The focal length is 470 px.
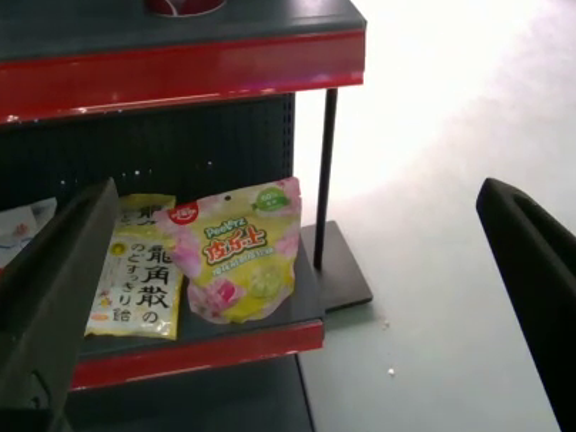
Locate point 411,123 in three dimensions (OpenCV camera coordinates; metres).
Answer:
(0.450, -0.340, 1.748)

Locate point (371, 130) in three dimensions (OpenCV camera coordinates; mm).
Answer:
(298, -307, 1705)

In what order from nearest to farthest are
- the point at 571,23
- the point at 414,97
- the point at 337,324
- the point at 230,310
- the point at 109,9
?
the point at 109,9
the point at 230,310
the point at 337,324
the point at 414,97
the point at 571,23

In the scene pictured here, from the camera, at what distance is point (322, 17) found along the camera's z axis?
34.6cm

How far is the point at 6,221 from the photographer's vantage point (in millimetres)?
678

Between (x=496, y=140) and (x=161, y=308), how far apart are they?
4.806ft

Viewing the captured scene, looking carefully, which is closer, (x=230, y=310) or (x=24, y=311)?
(x=24, y=311)

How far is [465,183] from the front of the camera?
1.55m

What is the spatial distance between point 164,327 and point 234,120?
13.16 inches

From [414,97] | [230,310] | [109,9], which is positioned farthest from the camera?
[414,97]

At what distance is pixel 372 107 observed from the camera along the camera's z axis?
1.80 metres

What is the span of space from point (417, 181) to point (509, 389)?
679 mm

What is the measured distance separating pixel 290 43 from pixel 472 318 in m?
1.06

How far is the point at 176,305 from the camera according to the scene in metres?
0.64

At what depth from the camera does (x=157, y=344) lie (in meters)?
0.61

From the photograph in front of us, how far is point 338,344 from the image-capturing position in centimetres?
113.9

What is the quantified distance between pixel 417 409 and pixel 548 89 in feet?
4.94

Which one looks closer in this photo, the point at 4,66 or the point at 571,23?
the point at 4,66

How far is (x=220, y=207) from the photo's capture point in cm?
53.6

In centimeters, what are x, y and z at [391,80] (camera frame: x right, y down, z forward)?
(41.6, -54.8, 192.1)

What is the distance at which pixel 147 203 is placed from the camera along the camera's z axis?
78.3cm

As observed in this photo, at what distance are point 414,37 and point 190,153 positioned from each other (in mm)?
1722

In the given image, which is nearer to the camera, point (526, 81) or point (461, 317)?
point (461, 317)
